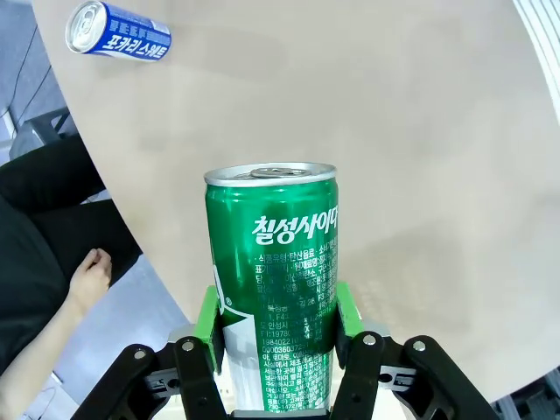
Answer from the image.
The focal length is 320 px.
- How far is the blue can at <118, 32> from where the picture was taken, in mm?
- About 230 mm.
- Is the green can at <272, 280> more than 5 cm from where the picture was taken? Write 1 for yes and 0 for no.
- 1
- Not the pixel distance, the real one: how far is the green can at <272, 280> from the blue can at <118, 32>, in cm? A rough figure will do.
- About 27 cm.
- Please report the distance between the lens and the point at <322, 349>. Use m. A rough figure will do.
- About 0.12 m.
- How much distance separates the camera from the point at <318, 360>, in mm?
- About 120 mm.
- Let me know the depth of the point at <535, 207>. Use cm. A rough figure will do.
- About 32 cm.
